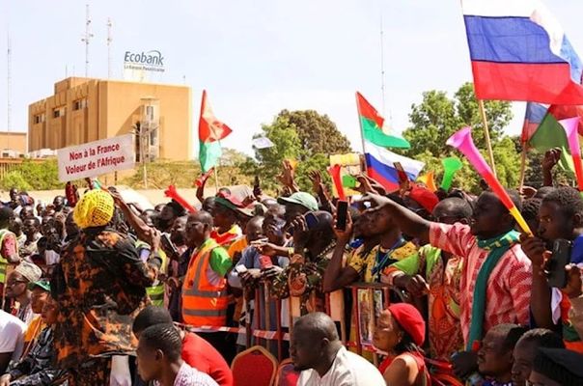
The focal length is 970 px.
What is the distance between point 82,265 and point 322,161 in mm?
33123

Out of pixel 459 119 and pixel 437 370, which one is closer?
pixel 437 370

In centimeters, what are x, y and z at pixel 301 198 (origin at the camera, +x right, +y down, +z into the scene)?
(8, 4, 792)

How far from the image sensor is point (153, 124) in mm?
76688

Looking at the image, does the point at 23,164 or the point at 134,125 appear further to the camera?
the point at 134,125

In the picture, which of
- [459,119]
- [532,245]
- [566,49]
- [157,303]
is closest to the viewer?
[532,245]

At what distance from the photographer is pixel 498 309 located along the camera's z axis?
5.27 metres

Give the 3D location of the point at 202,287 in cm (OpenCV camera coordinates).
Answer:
(-76, 80, 830)

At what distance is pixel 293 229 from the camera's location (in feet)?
23.6

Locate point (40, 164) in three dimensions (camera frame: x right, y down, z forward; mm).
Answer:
(-14576, -1651, 56438)

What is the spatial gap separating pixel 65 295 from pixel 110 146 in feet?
14.8

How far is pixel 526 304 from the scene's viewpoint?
5141mm

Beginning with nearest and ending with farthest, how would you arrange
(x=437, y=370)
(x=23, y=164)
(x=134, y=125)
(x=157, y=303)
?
(x=437, y=370)
(x=157, y=303)
(x=23, y=164)
(x=134, y=125)

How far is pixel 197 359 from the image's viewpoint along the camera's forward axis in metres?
6.09

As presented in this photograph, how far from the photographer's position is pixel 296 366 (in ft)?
17.7

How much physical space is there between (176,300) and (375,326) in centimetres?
352

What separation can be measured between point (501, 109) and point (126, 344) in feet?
92.4

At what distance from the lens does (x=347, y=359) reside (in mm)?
5309

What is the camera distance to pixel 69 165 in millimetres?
11664

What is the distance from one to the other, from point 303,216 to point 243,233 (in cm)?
215

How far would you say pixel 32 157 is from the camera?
219ft

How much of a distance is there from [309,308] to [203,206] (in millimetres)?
3956

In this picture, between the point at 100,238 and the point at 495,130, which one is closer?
the point at 100,238
